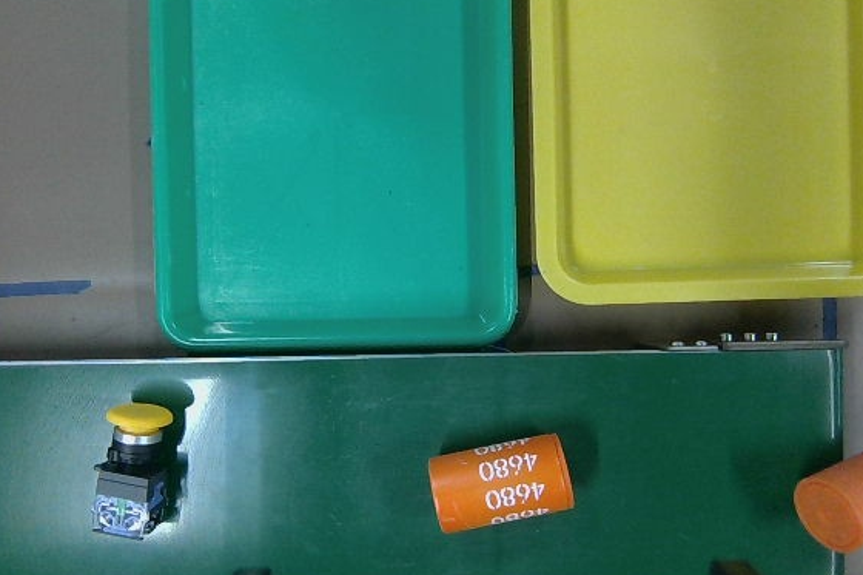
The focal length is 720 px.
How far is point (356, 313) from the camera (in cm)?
52.2
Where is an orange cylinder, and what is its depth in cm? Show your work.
Pixel: (517, 480)
Edges: (433, 496), (567, 469)
Apparent span = sqrt((567 - 433)**2 + (496 - 469)**2) = 137 px
Physical span ~ 8.3 cm
Depth = focal length * physical span / apparent span = 720 * 8.3 / 137 = 43.6 cm
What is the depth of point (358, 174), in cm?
51.8
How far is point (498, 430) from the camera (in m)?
0.456
